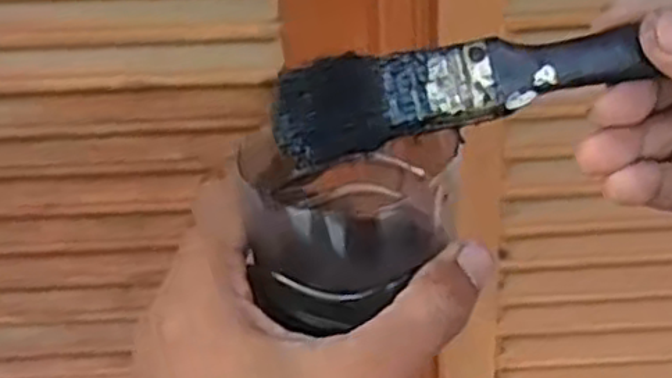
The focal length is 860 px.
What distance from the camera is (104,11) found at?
560mm

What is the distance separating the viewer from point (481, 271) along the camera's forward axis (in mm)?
268

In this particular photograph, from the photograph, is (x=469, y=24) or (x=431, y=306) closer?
(x=431, y=306)

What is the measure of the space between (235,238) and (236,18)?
309mm

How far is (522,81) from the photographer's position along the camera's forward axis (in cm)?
25.6

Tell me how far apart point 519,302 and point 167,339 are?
43.6cm

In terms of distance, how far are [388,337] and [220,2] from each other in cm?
35.2

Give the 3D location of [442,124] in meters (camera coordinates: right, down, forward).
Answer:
(0.032, -0.019, 0.259)

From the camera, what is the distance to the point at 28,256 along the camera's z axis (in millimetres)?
643

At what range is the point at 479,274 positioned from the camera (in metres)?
0.267

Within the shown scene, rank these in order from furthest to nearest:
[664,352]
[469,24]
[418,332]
[664,352] → [469,24] → [418,332]

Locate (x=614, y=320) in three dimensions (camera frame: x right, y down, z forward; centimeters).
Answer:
(21.1, 9.9, 64.0)

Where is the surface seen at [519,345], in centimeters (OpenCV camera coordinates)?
(14.4, 12.3, 66.7)

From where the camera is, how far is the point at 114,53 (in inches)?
22.53

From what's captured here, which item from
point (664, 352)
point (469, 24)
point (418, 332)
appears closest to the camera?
point (418, 332)

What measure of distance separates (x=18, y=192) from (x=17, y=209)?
13mm

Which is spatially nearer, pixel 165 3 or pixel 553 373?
pixel 165 3

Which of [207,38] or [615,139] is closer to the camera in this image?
[615,139]

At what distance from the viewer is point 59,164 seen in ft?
1.994

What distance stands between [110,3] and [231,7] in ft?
0.251

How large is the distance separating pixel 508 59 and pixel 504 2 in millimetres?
296

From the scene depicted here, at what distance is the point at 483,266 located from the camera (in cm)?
26.7

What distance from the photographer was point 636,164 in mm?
261
